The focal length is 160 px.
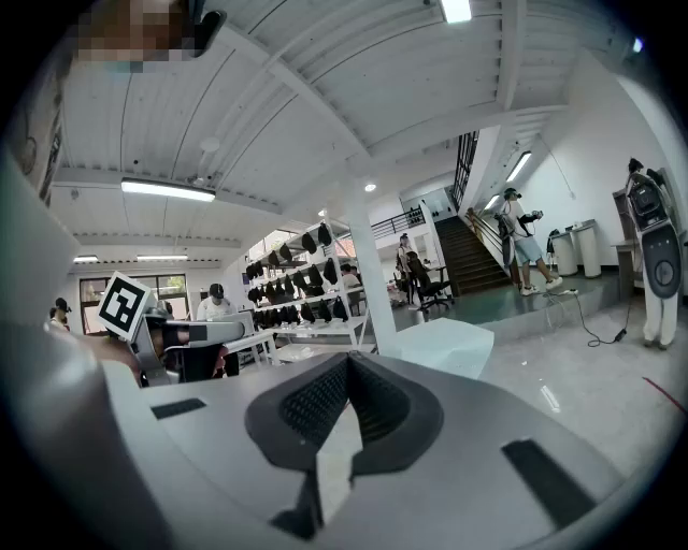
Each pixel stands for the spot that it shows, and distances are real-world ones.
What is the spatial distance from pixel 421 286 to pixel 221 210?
3935 mm

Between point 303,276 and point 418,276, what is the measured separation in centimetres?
197.3

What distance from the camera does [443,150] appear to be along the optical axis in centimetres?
581.8

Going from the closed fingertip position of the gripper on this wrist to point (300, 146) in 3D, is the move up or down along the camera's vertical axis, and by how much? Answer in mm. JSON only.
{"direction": "up", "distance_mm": 1703}

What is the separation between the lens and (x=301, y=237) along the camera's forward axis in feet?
6.46

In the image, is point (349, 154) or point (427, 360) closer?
point (427, 360)

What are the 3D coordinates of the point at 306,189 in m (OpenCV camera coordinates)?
(-0.698, -1.472, 2.600)

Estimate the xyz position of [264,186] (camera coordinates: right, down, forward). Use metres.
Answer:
(-1.336, -1.434, 2.303)

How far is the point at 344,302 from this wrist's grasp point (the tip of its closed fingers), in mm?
1628

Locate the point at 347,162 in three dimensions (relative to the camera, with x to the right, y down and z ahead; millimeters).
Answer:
(9, -1674, 2165)

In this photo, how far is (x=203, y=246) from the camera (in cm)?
331.2

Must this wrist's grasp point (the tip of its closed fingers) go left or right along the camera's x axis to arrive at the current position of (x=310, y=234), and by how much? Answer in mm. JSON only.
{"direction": "left", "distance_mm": 449}

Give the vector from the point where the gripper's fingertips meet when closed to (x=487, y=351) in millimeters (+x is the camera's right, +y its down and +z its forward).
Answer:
(673, 316, 483)

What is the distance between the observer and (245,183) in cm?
208.8

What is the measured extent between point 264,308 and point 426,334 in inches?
96.04

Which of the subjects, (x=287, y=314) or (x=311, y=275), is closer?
(x=311, y=275)

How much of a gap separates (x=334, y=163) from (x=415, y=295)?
2.92 meters

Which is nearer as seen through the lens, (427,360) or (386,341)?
(427,360)

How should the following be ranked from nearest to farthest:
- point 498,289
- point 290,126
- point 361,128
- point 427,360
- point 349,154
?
1. point 427,360
2. point 290,126
3. point 361,128
4. point 349,154
5. point 498,289

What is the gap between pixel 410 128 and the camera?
165.8 centimetres

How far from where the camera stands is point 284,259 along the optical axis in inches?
88.15

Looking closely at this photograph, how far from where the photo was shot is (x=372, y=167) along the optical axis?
2.07 m

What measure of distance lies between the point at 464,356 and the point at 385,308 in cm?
141.2

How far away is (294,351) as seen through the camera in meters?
2.69

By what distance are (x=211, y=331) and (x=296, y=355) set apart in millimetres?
2777

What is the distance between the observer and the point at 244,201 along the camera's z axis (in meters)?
2.39

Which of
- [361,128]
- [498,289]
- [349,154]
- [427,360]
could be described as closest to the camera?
[427,360]
